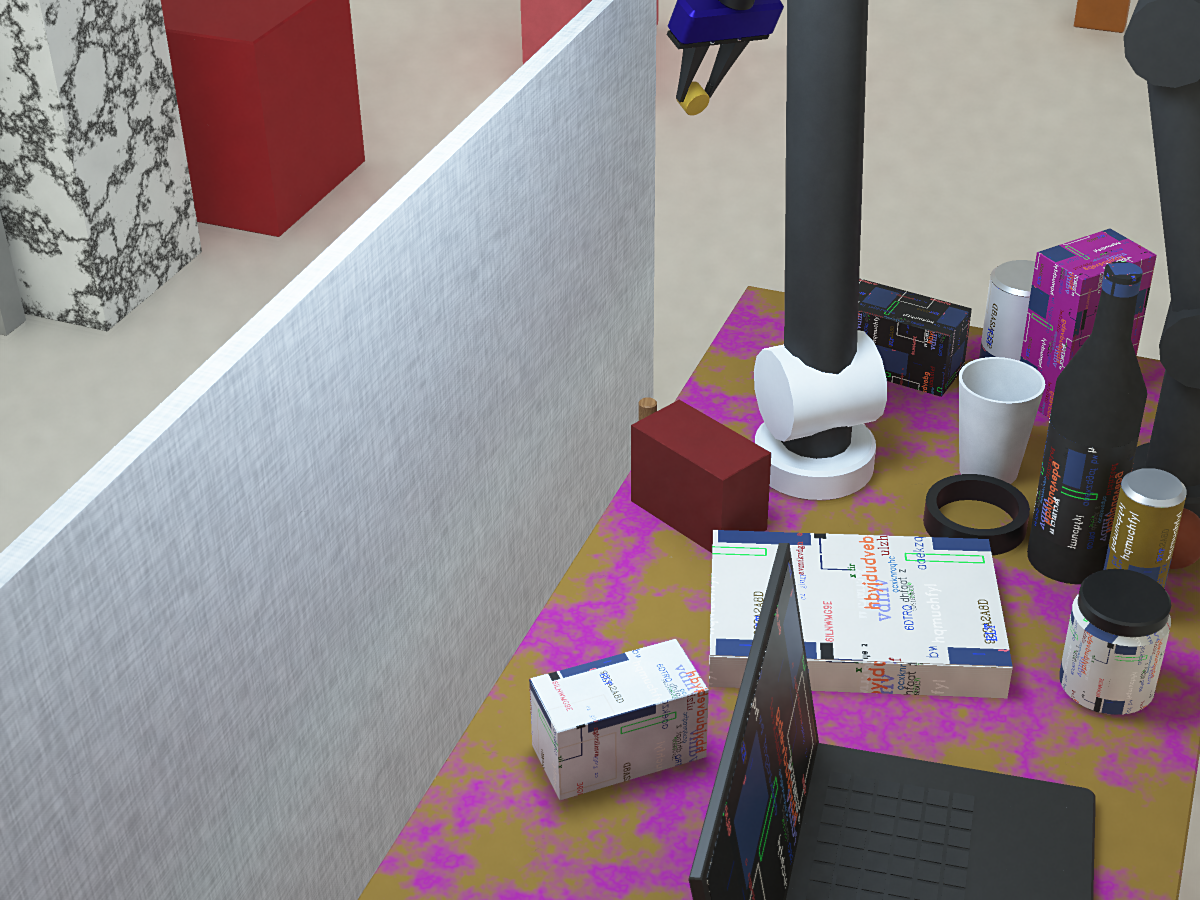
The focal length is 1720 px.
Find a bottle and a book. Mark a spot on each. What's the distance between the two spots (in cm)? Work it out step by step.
Bottle: at (1090, 438), depth ≈ 145.3 cm
Book: at (868, 611), depth ≈ 146.2 cm
Gap across the image ≈ 23.8 cm
Depth gap = 146.2 − 145.3 = 0.9 cm
Distance = √(gap across the image² + depth gap²) = √(23.8² + 0.9²) = 23.8 cm
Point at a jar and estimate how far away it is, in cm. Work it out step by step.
Pixel: (1115, 641)
Opposite edges: (1102, 713), (1130, 570)
Span in the image = √((1130 − 1102)² + (713 − 570)²) = 146 px
Physical span ≈ 11.9 cm
Depth = focal length × physical span ÷ span in the image = 1720 × 11.9 ÷ 146 = 140.2 cm
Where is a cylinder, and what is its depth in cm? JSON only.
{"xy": [695, 99], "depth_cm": 177.6}
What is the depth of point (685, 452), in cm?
156.0
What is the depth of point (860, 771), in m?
1.342
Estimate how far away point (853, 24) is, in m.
1.436
